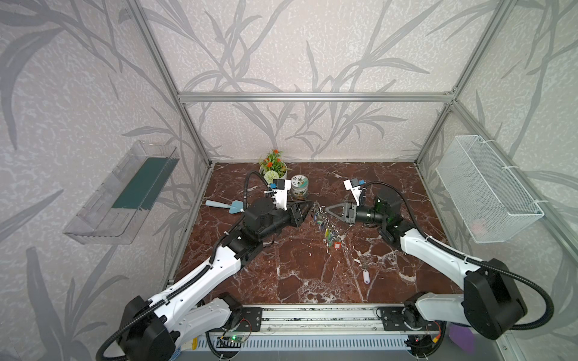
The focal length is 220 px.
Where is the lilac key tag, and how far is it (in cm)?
(366, 276), 84.9 cm
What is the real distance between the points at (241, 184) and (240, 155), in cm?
20.5
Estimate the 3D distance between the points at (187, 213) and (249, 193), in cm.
31.3
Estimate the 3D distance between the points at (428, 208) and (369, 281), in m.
0.480
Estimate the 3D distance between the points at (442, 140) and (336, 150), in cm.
52.7
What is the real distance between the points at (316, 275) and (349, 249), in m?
0.177
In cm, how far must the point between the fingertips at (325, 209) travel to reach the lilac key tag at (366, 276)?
33.4
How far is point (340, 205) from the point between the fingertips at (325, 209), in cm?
5.5
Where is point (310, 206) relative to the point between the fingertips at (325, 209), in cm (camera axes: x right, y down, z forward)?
-5.4, -1.4, -4.4
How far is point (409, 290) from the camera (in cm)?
82.1
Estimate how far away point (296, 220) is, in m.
0.631
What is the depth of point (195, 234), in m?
0.962
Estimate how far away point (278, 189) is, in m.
0.639
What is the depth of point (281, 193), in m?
0.653
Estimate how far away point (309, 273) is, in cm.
85.4
